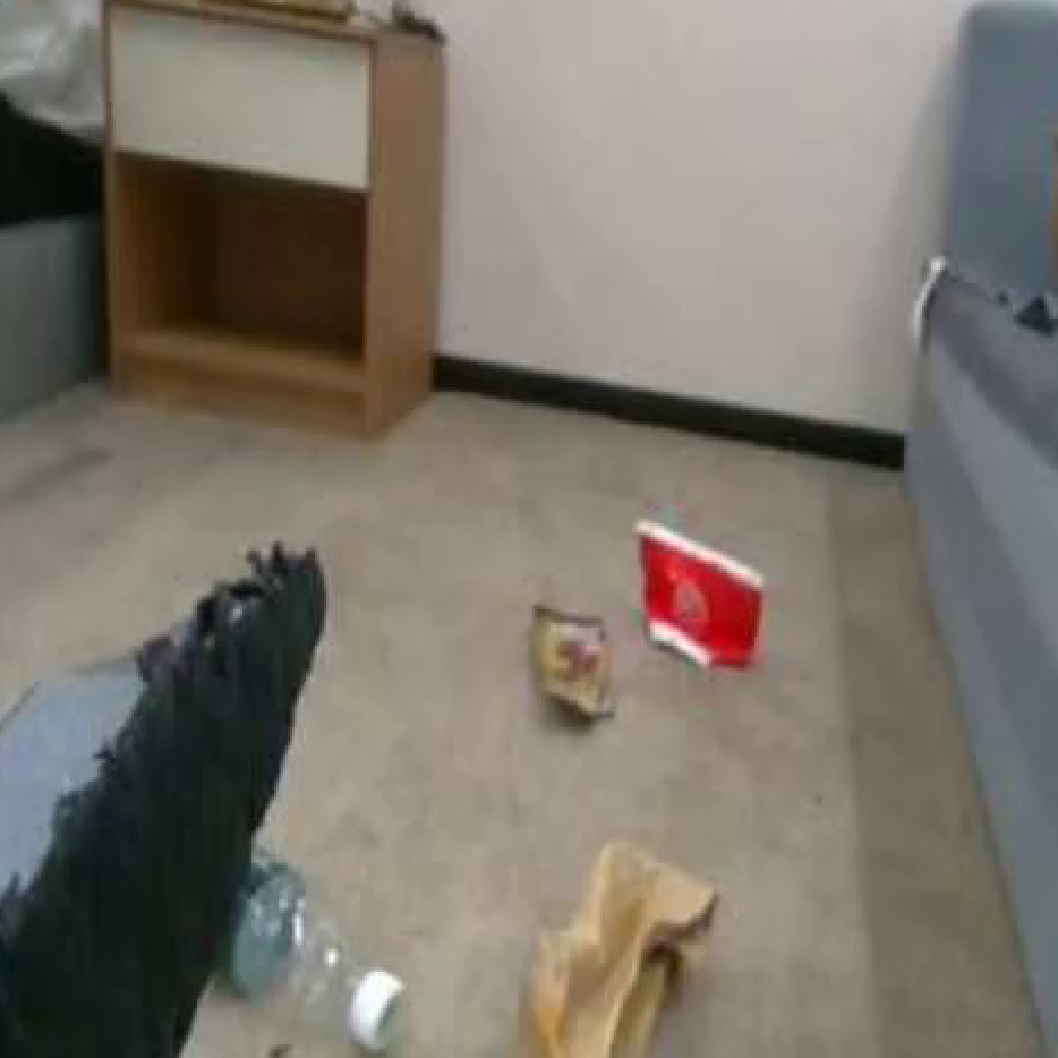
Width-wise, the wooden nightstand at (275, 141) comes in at 47.9 cm.
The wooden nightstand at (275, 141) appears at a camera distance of 154.1 cm.
